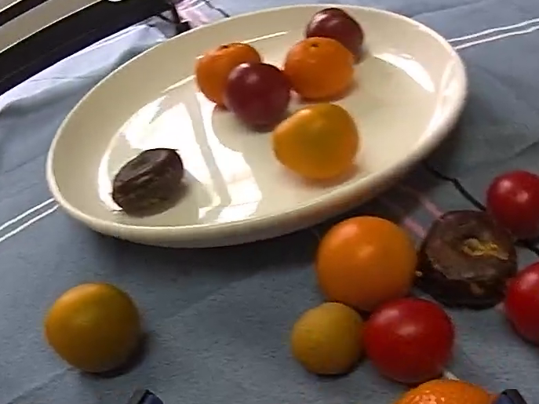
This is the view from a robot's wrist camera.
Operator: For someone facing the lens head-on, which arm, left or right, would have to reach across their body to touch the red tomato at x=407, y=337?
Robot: right
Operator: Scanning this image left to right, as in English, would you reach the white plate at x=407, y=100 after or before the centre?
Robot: after
